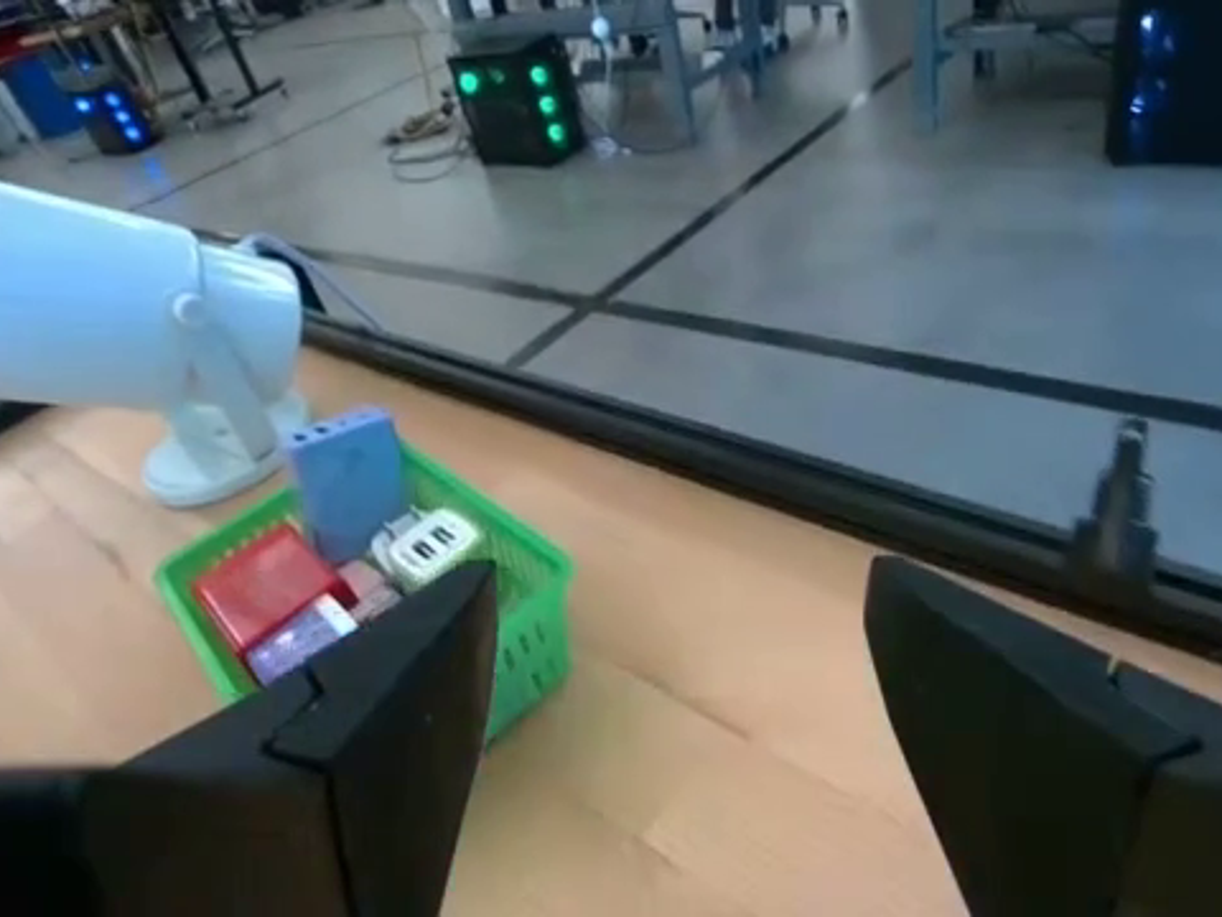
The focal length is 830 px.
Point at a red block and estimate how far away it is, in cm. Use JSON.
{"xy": [266, 587], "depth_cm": 30.9}
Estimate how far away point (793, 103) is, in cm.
343.3
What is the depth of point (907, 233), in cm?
229.1
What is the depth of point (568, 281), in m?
2.580
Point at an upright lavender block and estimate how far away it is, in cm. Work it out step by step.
Pixel: (344, 477)
Opposite edges: (298, 498), (403, 477)
Size in the image = sqrt((403 - 298)^2 + (498 - 477)^2) = 107 px
Physical size: about 4.3 cm
Distance from the camera = focal length * physical size / size in the image = 830 * 4.3 / 107 = 33.4 cm
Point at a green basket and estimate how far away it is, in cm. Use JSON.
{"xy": [530, 574], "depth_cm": 29.3}
